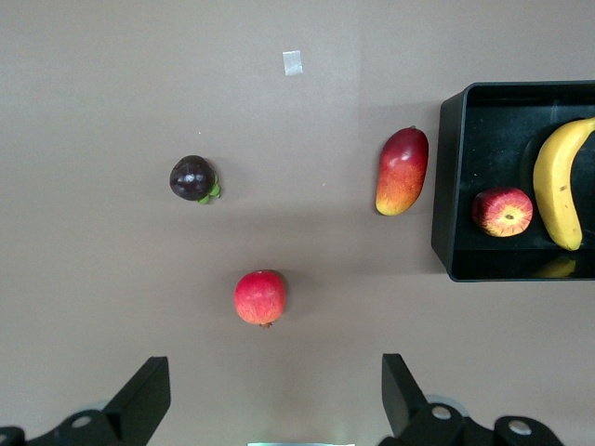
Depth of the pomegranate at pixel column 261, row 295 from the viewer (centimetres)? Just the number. 50.7
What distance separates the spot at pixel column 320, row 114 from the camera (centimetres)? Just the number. 50.2
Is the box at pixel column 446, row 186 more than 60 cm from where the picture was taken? no
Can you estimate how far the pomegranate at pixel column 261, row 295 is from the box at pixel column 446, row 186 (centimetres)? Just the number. 29.0
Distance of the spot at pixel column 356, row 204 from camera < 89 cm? yes
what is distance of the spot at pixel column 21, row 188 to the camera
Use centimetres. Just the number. 53.9
